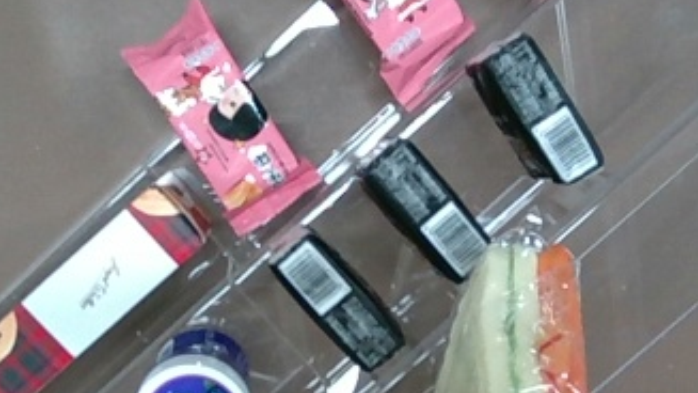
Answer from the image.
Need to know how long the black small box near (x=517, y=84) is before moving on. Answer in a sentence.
I'd guess 7.1 cm.

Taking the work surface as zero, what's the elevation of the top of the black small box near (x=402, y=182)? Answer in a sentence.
Its top is 14.6 cm up.

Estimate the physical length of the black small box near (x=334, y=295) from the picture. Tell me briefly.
Roughly 7.2 cm at its longest.

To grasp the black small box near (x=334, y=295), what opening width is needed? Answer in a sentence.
It's about 3.1 cm across.

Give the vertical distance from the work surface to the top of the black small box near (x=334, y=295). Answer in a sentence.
It reaches 14.7 cm.

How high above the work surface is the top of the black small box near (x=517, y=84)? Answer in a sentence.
Its top is 14.6 cm up.

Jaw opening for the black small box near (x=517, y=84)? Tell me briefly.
Somewhere near 3.2 cm.

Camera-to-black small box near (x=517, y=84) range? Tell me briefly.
Maybe 38.0 cm.

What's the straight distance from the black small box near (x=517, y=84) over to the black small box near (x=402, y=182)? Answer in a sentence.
My estimate is 6.9 cm.

